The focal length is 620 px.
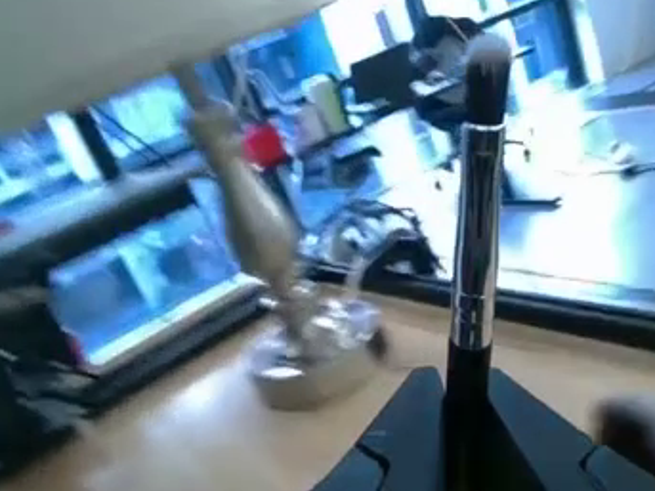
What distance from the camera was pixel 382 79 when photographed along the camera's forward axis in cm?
279.8

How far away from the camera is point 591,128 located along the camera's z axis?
398.1 cm

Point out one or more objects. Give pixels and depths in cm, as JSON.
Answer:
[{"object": "brush", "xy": [468, 331], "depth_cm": 8.7}]

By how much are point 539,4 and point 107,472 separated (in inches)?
178.74

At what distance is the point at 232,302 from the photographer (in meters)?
0.79

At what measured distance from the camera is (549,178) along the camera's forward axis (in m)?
3.52

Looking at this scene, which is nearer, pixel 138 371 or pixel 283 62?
pixel 138 371

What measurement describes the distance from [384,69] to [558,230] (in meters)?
1.10

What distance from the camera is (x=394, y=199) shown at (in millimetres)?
3851

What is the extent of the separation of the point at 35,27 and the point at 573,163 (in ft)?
11.58

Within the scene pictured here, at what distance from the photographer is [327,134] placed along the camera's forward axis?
8.256 ft

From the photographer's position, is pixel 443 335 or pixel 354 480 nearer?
pixel 354 480

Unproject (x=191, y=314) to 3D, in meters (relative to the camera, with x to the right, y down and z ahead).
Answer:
(-0.168, 0.088, 0.807)

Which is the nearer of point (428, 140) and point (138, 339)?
point (138, 339)

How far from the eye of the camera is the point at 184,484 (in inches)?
18.71

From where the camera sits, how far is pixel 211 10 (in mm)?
370

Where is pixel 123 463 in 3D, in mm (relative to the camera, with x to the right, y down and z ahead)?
(-174, 188, 547)

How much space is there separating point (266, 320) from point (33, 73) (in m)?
0.41
